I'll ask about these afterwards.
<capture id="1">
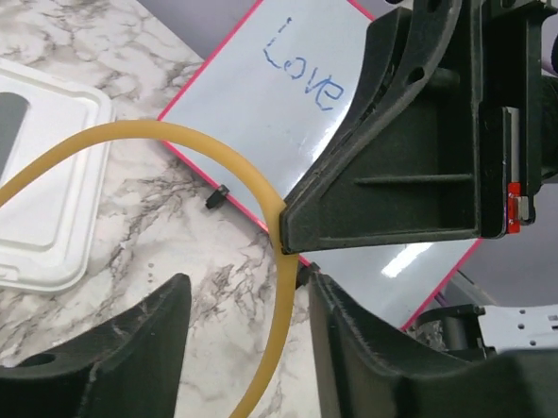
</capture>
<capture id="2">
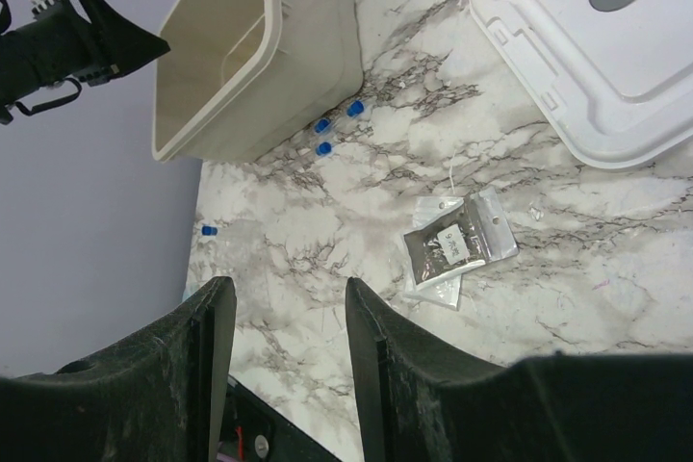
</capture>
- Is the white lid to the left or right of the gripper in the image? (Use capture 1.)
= left
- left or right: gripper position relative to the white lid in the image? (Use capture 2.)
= left
